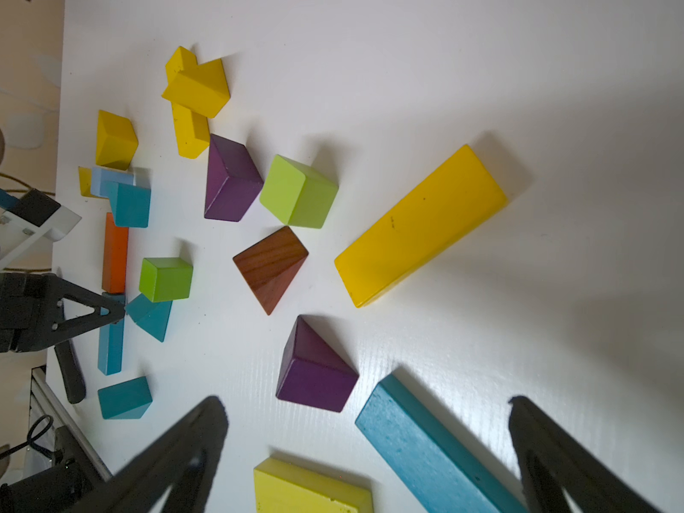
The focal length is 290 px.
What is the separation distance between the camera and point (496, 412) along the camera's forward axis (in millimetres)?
130

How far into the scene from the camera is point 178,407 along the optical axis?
289 mm

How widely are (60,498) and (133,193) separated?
397mm

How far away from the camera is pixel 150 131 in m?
0.323

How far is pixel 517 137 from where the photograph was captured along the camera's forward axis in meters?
0.124

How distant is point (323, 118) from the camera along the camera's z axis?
18.7cm

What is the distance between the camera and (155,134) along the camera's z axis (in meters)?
0.317

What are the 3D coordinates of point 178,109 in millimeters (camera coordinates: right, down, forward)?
(-143, -122, 263)

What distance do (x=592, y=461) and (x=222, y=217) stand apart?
9.06 inches

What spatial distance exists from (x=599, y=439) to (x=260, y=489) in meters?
0.200

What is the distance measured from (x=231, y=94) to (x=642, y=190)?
27.0 cm

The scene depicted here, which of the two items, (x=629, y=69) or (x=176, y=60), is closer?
(x=629, y=69)

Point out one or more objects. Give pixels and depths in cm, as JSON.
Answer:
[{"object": "flat yellow bar", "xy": [309, 489], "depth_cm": 17.8}, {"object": "purple wedge", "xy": [316, 369], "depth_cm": 16.5}]

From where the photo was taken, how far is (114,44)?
383 millimetres

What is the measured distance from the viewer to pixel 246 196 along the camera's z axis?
0.219 metres

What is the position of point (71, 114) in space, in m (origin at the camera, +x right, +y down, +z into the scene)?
(-0.436, -0.215, 0.497)

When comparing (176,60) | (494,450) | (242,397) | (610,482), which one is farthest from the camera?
(176,60)
